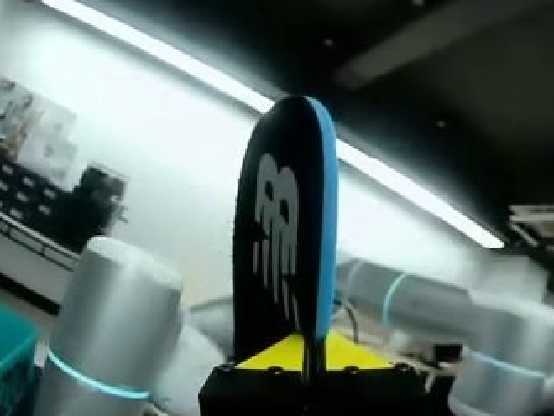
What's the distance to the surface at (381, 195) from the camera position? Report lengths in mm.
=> 3834mm
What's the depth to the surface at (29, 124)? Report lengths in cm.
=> 250.3cm
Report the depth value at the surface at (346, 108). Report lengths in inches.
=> 130.8in
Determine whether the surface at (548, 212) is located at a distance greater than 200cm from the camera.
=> yes
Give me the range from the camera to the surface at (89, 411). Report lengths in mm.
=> 213mm
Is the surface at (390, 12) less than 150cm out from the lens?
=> no
